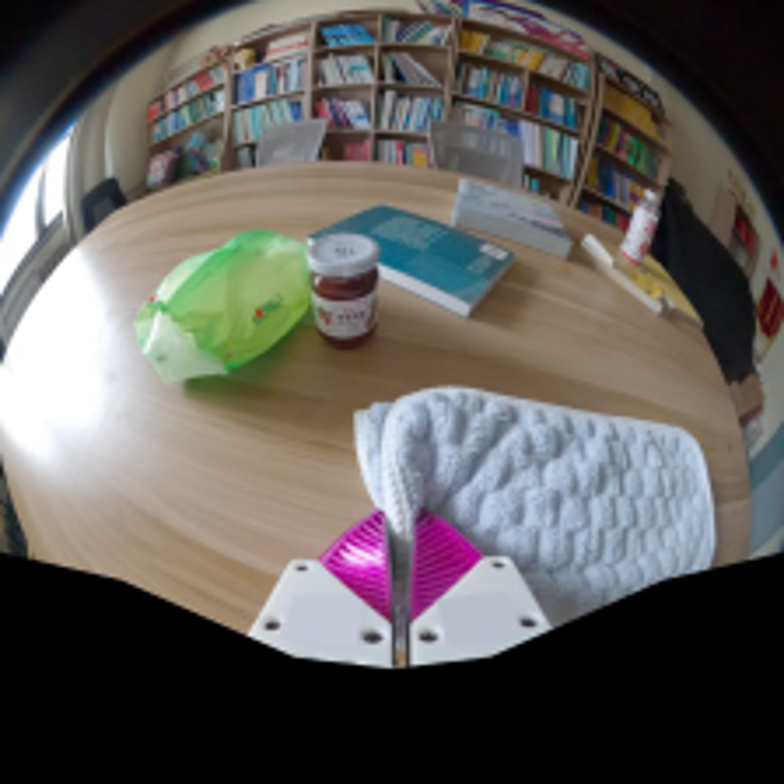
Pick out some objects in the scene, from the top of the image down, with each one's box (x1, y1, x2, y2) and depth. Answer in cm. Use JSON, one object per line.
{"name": "gray chair", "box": [430, 122, 525, 189], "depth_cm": 98.0}
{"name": "teal book", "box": [308, 206, 514, 315], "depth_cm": 34.2}
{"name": "green plastic bag", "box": [136, 231, 312, 382], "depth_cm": 23.0}
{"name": "glass jam jar", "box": [308, 234, 378, 350], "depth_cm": 21.4}

